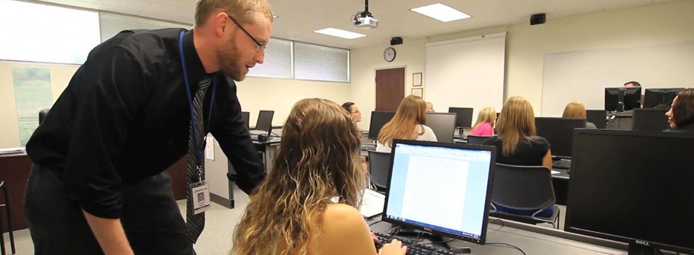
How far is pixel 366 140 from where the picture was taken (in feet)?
14.4

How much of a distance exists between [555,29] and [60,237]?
657 centimetres

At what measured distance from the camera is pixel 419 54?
24.5 feet

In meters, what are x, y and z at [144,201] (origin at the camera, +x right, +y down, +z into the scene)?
(-0.71, 0.26, 1.24)

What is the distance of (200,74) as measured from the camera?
1071 millimetres

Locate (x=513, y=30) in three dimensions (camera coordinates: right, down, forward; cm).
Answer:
(291, -169, 614)

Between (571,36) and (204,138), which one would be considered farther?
(571,36)

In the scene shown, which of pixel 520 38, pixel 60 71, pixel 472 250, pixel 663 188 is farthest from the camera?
pixel 520 38

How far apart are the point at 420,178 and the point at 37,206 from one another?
1123mm

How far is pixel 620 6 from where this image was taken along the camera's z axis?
5.01 m

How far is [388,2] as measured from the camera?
475 cm

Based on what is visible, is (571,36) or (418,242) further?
(571,36)

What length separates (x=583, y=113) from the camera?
3.51 meters

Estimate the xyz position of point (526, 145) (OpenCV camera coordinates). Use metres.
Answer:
(1.17, 0.12, 2.29)

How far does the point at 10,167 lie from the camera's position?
3.00 m

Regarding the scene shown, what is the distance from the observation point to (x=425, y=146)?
3.85 feet

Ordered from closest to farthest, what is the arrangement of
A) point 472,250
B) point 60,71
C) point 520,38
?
point 472,250 < point 60,71 < point 520,38

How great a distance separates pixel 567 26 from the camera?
5.58 meters

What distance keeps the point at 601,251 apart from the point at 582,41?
556 centimetres

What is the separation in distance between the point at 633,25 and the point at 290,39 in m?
5.77

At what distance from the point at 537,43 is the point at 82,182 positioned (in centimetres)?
652

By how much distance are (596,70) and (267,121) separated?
5.16 m
